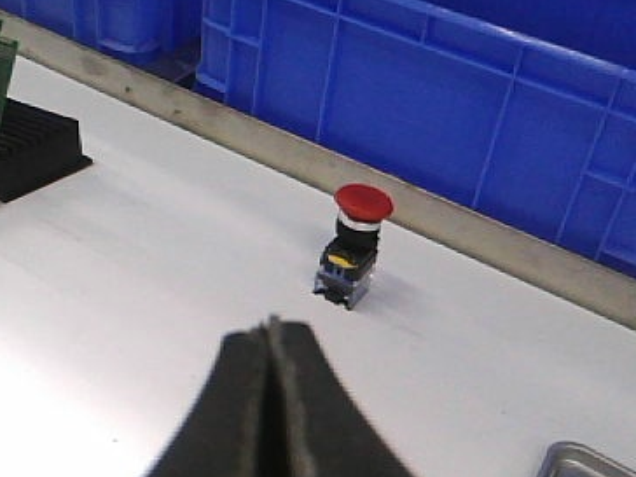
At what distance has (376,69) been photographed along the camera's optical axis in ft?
2.128

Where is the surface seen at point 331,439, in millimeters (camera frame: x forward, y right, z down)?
(86, 1, 19)

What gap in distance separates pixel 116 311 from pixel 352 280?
0.154 metres

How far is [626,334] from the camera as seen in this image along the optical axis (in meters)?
0.631

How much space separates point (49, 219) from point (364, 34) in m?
0.267

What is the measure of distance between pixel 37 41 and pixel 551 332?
0.534 m

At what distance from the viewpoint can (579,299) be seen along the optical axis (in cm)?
65.2

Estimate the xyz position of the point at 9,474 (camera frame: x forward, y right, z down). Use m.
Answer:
(0.419, -0.149, 0.113)

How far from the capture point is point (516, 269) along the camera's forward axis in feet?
2.183

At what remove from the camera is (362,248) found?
1.872 ft

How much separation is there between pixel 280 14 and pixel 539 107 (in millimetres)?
209

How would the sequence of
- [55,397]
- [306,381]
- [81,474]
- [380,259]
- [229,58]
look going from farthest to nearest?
[229,58], [380,259], [55,397], [81,474], [306,381]

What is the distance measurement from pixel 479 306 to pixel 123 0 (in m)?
0.402

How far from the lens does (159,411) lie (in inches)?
18.68

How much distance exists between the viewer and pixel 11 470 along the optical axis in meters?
0.421

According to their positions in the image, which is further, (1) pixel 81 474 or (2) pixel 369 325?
(2) pixel 369 325

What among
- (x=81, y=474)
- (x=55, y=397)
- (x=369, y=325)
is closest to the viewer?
(x=81, y=474)

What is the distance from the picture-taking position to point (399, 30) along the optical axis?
62.0 centimetres

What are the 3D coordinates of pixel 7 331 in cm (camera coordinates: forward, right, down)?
(49.9, -18.1, 5.4)

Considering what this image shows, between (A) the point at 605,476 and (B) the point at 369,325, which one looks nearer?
(A) the point at 605,476

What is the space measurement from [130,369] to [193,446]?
425mm

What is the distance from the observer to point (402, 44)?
0.624 m

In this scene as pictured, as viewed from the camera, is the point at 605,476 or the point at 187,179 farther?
the point at 187,179
